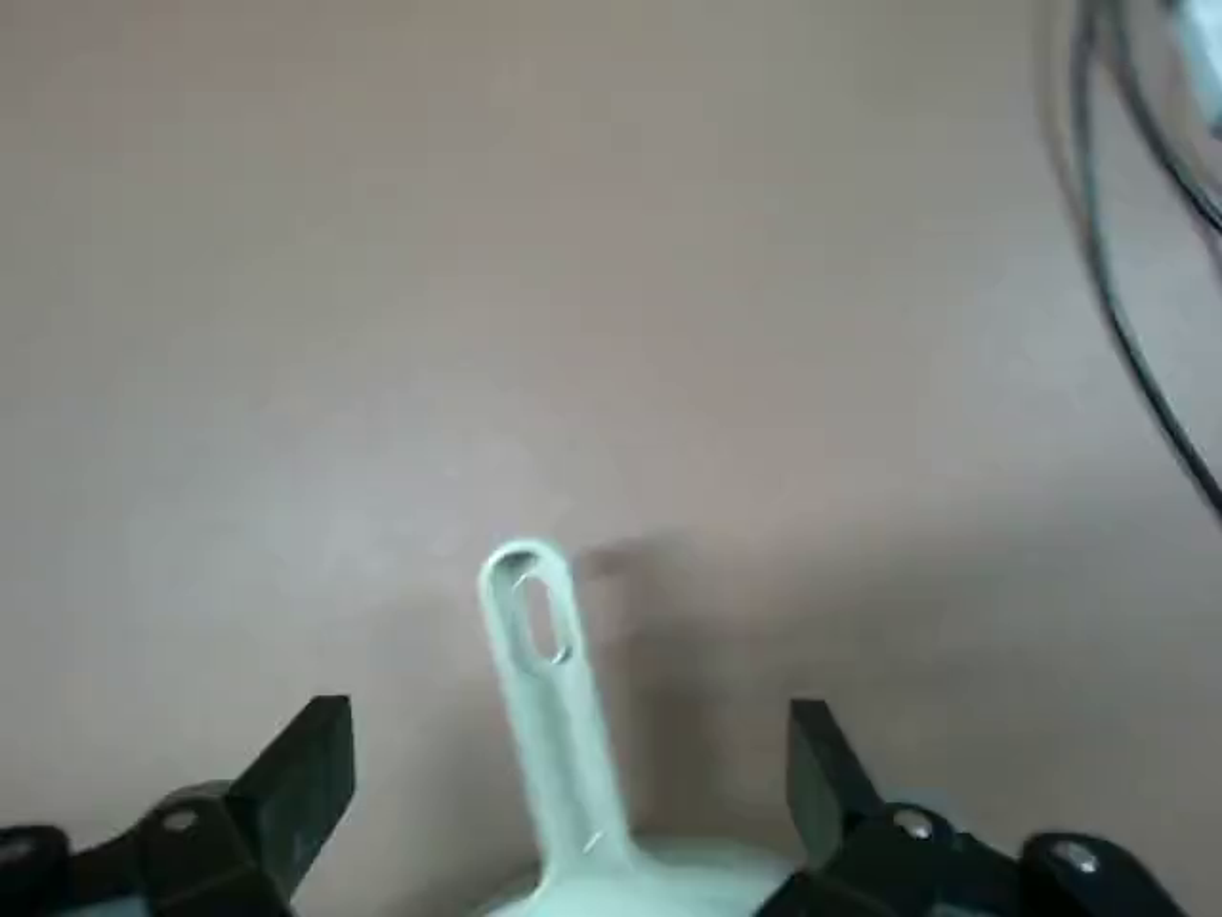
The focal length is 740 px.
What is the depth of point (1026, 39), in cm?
35.4
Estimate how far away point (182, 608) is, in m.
0.341
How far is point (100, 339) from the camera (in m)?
0.356
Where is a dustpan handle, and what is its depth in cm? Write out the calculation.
Location: (554, 705)
Edge pixels: (514, 541), (587, 854)
Span in pixels = √((587 - 514)² + (854 - 541)²) = 321 px
Physical span ≈ 12.1 cm
Distance = focal length × physical span / span in pixels = 740 × 12.1 / 321 = 27.9 cm
